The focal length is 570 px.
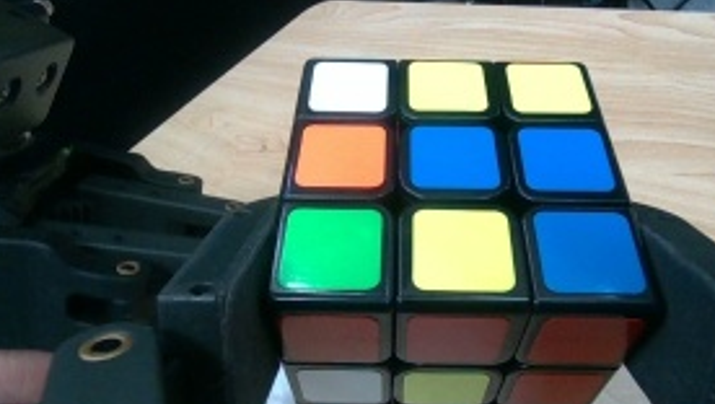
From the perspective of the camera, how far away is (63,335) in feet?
0.448

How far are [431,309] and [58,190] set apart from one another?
0.131 meters

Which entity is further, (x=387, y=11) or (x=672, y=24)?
(x=387, y=11)

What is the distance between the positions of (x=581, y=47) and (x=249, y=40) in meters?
1.000

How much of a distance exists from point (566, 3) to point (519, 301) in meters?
1.538

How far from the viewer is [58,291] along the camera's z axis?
13.2 centimetres

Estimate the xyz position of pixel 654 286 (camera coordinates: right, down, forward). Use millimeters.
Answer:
(38, 11, 70)

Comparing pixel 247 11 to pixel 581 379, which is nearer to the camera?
pixel 581 379

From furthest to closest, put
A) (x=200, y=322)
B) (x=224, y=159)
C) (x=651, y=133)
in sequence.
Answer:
(x=224, y=159) → (x=651, y=133) → (x=200, y=322)

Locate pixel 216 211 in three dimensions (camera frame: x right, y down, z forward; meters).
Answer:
(-0.040, 0.003, 0.165)

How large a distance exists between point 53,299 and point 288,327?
8.4cm

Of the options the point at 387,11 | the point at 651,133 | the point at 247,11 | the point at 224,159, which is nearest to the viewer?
the point at 651,133

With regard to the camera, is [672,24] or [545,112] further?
[672,24]

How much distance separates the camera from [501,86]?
9.2cm

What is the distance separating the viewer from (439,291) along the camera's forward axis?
0.069 meters

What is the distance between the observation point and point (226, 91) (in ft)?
1.662

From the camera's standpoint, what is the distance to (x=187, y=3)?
1126mm

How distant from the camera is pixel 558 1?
4.649ft

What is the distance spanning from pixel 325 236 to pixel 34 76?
107 mm

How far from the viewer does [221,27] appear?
3.916 feet

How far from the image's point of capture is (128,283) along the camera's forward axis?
0.435 ft

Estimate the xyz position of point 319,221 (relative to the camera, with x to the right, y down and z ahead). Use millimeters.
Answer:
(-5, 3, 77)

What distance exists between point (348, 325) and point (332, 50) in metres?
0.443
